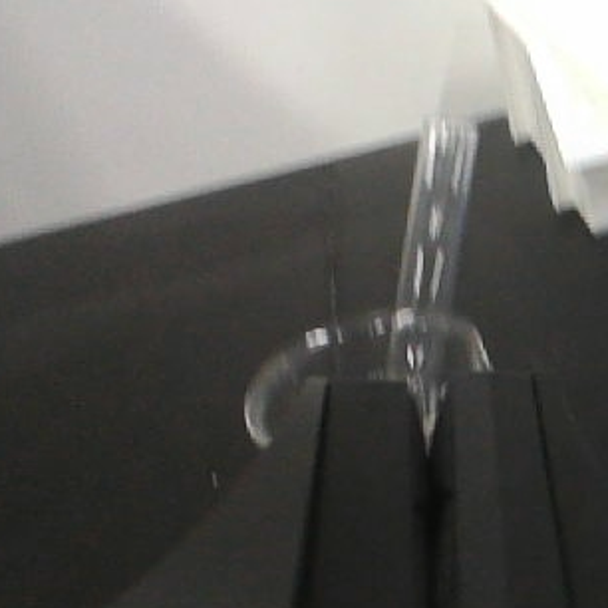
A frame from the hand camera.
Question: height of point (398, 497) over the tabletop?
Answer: 20.8 cm

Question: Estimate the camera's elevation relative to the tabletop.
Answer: 26.7 cm

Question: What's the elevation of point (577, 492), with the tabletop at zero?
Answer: 20.5 cm

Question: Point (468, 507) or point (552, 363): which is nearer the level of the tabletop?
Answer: point (552, 363)

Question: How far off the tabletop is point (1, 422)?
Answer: 0.0 cm

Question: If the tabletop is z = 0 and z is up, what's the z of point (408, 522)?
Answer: 20.8 cm

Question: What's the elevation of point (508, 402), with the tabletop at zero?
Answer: 20.5 cm

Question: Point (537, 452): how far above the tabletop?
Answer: 20.5 cm

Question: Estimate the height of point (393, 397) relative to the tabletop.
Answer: 20.7 cm

